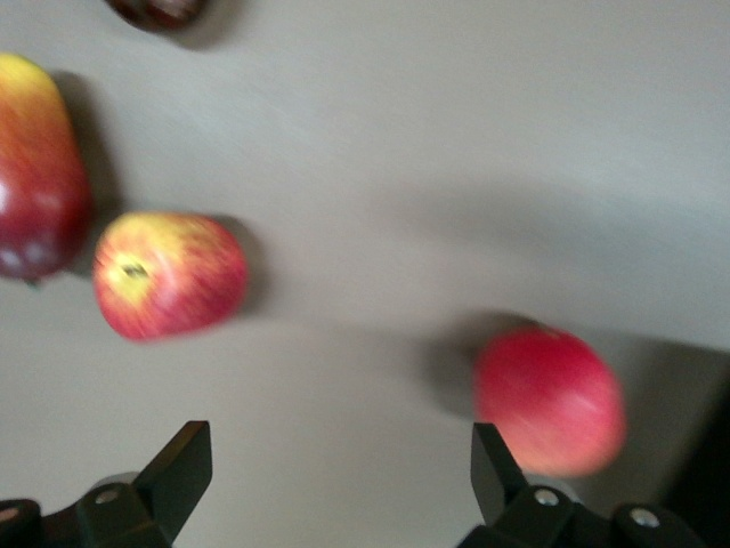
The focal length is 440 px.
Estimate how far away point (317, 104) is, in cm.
25.1
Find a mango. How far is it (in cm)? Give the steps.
Position in the image: (34, 171)
Endpoints: (46, 73), (46, 275)
Apparent span = 275 − 73 = 202 px
Actual span ≈ 10.8 cm
Distance = focal length × actual span / apparent span = 440 × 10.8 / 202 = 23.5 cm
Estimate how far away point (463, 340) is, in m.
0.28
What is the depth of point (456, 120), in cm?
24.9
